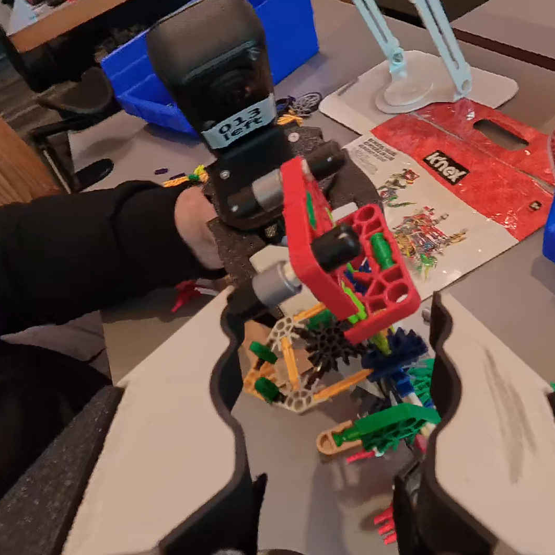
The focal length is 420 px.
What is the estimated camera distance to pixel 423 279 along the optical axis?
0.34 meters

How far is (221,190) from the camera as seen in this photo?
0.818 feet

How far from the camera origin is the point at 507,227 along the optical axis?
0.35m

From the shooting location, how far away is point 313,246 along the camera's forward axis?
0.375 feet

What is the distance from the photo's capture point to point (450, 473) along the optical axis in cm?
6.5

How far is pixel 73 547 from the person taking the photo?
0.202ft

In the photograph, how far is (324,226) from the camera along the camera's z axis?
134 millimetres

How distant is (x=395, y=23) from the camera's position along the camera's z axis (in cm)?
72.4

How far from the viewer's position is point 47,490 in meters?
0.07
